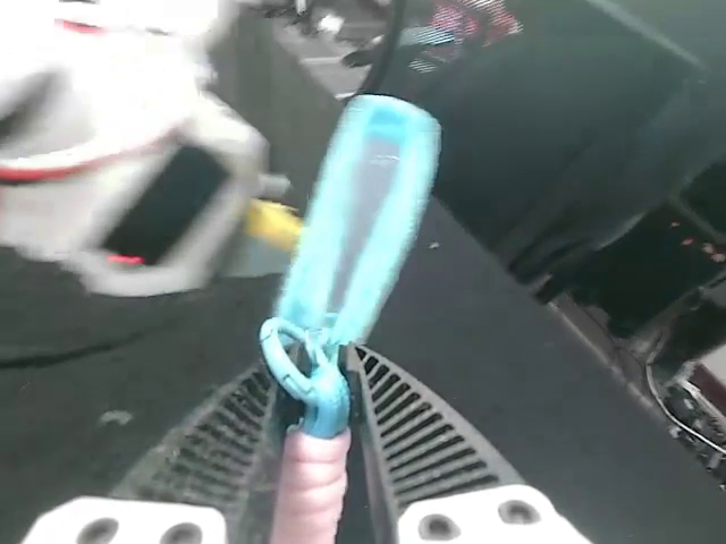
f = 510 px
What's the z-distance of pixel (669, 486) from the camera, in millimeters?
409 mm
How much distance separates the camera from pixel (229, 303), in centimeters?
37.8 cm
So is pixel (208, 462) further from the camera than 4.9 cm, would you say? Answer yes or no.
Yes
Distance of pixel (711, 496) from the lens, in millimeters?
418 mm
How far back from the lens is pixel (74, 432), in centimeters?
29.1 cm
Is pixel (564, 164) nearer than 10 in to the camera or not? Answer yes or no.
No
